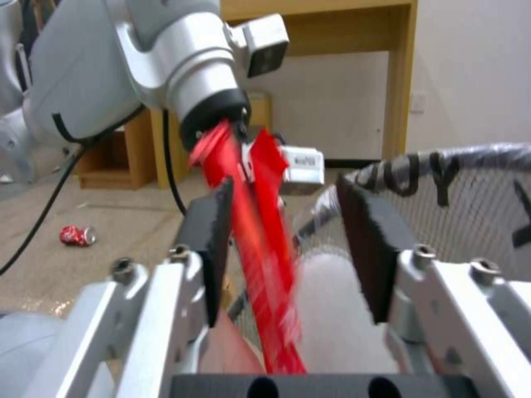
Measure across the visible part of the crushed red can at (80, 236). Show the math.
Actual size ≈ 13.9 cm
Opposite edges: (60, 234), (95, 238)
Size in pixels = √((95 - 60)² + (238 - 234)²) = 35 px
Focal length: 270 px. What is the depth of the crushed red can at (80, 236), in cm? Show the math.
Depth = focal length × actual size / size in pixels = 270 × 13.9 / 35 = 107.2 cm
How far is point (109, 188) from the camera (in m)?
1.72
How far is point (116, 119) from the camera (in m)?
0.34
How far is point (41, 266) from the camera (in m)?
1.02
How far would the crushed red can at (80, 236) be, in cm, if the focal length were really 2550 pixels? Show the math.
Depth = focal length × actual size / size in pixels = 2550 × 13.9 / 35 = 1012.7 cm
